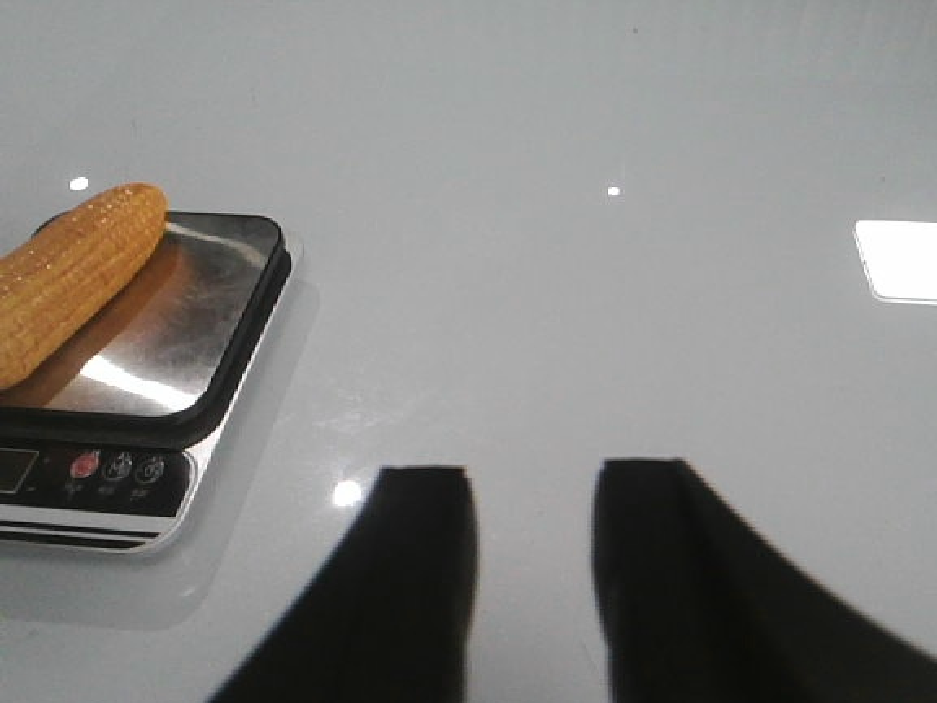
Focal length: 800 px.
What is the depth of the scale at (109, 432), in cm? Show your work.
Real size ≈ 8.6 cm
Edges: (63, 348), (226, 418)
Apparent size = √((226 - 63)² + (418 - 348)²) = 177 px
Distance = focal length × real size / apparent size = 800 × 8.6 / 177 = 38.9 cm
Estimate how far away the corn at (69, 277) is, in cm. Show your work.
Real size ≈ 4.5 cm
Edges: (32, 236), (99, 309)
Apparent size = √((99 - 32)² + (309 - 236)²) = 99 px
Distance = focal length × real size / apparent size = 800 × 4.5 / 99 = 36.4 cm
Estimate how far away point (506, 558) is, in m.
0.341
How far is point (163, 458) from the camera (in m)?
0.350
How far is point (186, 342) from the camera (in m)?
0.380
